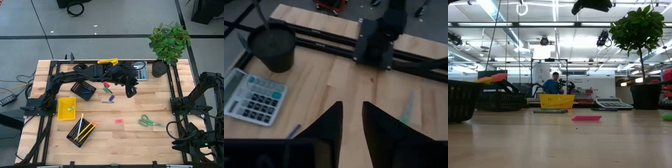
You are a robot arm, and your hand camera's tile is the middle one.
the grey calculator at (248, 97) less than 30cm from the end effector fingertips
No
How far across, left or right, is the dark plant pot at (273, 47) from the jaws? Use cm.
Just about 18.1cm to the left.
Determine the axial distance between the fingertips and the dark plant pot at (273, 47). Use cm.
30.8cm more.
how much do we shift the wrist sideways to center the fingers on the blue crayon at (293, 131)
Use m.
Looks like 0.125m to the left.
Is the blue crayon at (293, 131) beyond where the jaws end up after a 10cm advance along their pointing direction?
Yes
